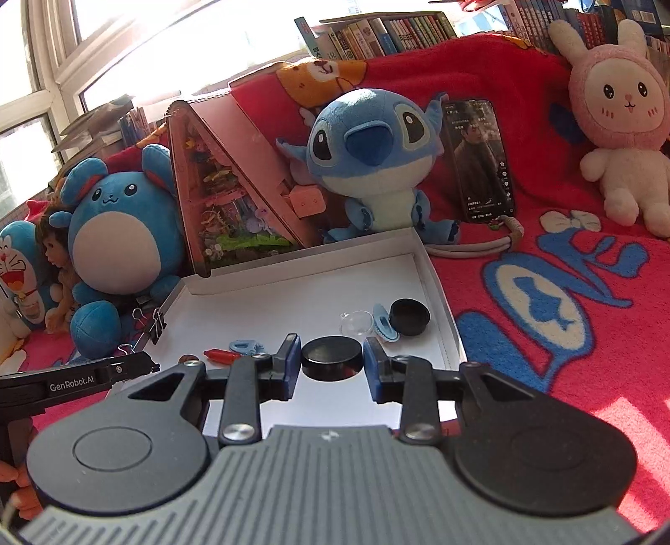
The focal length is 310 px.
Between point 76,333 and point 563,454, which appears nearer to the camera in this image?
point 563,454

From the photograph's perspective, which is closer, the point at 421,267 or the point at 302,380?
the point at 302,380

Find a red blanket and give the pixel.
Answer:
[565,259]

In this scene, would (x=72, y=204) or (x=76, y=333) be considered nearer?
(x=76, y=333)

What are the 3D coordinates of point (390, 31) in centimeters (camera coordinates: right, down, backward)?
(8.9, -35.3, -36.5)

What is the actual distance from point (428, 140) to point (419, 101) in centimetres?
9.7

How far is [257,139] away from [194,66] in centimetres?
40.4

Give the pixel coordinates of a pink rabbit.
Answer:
(619, 125)

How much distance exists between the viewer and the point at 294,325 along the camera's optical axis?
29.6 cm

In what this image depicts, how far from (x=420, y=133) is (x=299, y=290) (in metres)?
0.21

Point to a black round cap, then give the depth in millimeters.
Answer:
(332, 359), 126 millimeters

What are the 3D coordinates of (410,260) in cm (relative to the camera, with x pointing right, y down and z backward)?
(8.6, -0.7, -33.1)

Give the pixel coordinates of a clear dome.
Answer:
[356,324]

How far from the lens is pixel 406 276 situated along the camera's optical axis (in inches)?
12.28

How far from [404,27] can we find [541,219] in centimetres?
34.2

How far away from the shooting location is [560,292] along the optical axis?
0.23m

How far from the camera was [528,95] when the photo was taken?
1.045 ft

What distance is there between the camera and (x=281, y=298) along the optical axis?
33.9 cm

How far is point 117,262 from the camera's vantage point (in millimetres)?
348

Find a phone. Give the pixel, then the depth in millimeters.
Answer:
(482, 159), 355 millimeters

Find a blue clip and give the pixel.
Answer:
(245, 346)

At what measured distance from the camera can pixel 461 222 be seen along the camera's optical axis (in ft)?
1.23

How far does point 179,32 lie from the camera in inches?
19.93
